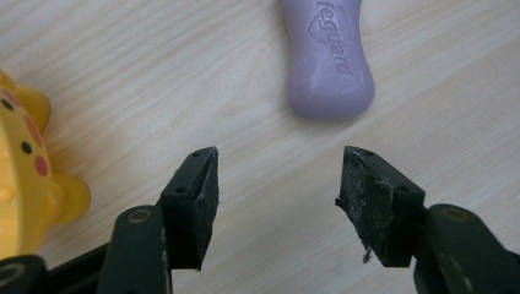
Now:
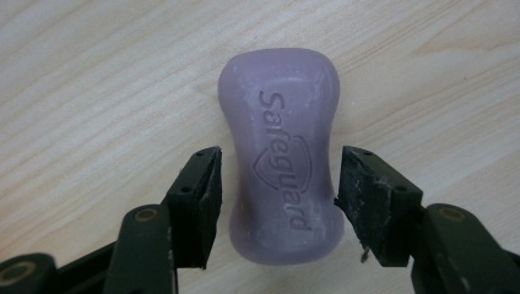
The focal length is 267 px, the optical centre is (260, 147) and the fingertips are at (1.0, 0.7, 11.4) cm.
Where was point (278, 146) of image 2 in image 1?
[325, 13]
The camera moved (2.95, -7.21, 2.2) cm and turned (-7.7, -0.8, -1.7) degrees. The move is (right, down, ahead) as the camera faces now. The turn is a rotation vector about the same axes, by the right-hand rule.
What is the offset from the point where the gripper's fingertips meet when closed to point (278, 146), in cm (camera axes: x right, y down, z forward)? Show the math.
In image 1: (325, 13)
Lens distortion: small
With the camera's turn undone = (325, 13) rotated by (7.7, 0.8, 1.7) degrees = (339, -34)
Disparity in y = -34 − 146 = -180 px
Pixels from centre = -34 − 147 = -181 px
Depth = (focal length × move down − pixels from centre × move ahead) / disparity = (267 × (-7.21) − (-181) × 2.2) / (-180) = (-1925.07 − (-398.2)) / (-180) = -1526.87 / (-180) = 8.5 cm
Right of the camera = (x − centre x) × depth / focal length = (278 − 260) × 8.5 / 267 = 0.6 cm
Down from the camera = (y − centre y) × depth / focal length = (146 − 147) × 8.5 / 267 = 0.0 cm
From the fingertips = (right, down, depth) − fingertips = (0.6, 0.0, 8.5) − (1.0, 0.7, 11.4) = (-0.4, -0.7, -2.9) cm
Between the fingers? maybe
